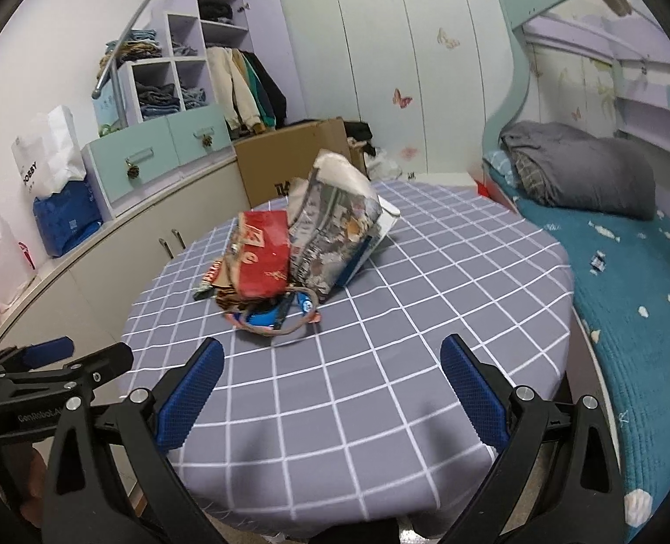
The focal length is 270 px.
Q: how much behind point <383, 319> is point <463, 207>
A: I'd say 14.4 cm.
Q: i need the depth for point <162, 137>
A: I'd say 81.3 cm.
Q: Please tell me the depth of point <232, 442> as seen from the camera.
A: Point <232, 442> sits about 14.4 cm away.
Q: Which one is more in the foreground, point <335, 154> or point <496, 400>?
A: The nearer one is point <496, 400>.
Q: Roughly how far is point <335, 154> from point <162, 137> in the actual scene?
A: Just about 96.2 cm.
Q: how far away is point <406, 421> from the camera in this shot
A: Its depth is about 14.1 cm.
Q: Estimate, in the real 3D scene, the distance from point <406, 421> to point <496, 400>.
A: My estimate is 9.1 cm.
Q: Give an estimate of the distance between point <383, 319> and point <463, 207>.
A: Estimated: 24.8 cm.
